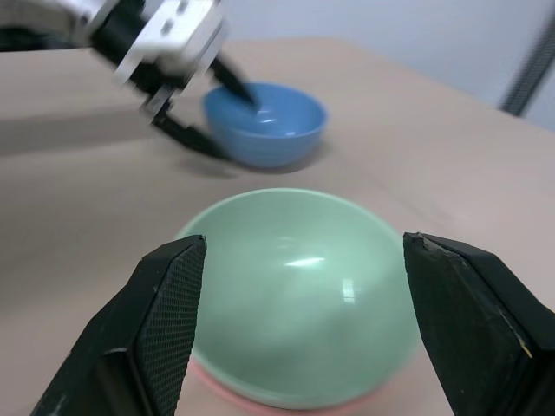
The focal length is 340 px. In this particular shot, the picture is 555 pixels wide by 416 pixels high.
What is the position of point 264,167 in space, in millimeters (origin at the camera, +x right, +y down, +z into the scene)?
(-9, -41, 350)

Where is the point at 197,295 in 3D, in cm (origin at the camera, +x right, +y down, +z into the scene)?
(-2.1, 2.4, 9.3)

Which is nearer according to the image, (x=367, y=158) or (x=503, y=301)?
(x=503, y=301)

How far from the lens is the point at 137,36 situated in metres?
0.239

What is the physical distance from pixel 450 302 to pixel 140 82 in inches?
10.31

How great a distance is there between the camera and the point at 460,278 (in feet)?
0.229

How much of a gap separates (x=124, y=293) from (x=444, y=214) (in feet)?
1.125

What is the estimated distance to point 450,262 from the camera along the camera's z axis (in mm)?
74

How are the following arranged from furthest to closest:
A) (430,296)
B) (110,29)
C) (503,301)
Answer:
(110,29) > (430,296) > (503,301)

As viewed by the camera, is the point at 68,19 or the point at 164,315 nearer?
the point at 164,315

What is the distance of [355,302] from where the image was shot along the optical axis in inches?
8.92

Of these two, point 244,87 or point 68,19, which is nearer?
point 68,19

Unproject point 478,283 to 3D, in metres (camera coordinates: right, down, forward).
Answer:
(0.041, 0.015, 0.067)

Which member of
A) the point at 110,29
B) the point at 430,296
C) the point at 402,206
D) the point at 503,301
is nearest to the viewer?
the point at 503,301

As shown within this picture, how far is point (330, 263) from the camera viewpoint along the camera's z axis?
247 mm

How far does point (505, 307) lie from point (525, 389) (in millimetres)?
13

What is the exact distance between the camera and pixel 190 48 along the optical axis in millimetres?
220

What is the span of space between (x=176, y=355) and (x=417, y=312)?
0.208 ft

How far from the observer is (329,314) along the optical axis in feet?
0.752

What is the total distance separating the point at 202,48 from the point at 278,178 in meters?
0.153

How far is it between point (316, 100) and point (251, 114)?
0.245 ft

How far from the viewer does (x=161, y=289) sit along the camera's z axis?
68 mm

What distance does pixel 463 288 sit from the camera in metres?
0.069
